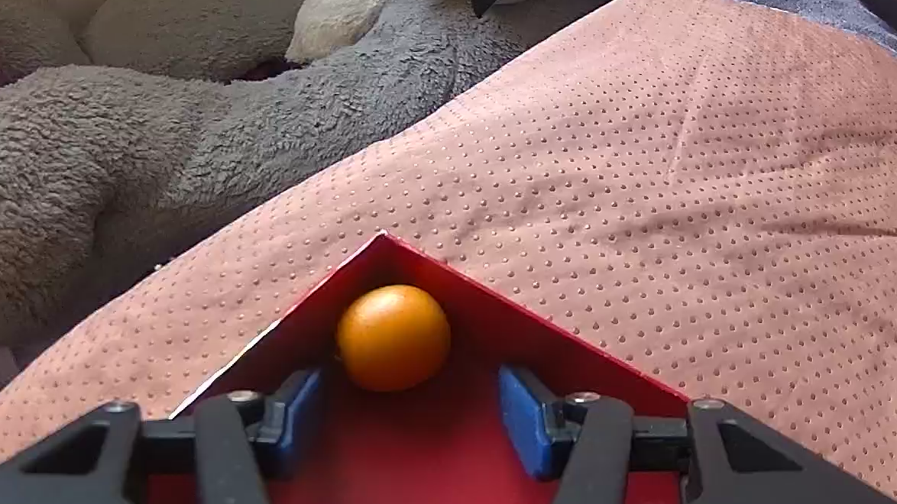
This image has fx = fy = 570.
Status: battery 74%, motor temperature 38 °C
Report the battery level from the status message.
74%

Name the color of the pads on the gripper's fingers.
The pads on the gripper's fingers are blue.

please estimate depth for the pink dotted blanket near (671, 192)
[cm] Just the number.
21.8

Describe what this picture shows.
A gripper with blue-padded fingers is held over a red box with a round orange object in its corner, on a pink dotted fabric beside something grey and fluffy.

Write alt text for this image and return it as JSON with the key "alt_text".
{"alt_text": "Gripper fingers reaching toward a round orange object in the corner of a red box on pink dotted fabric"}

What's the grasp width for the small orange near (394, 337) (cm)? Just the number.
3.3

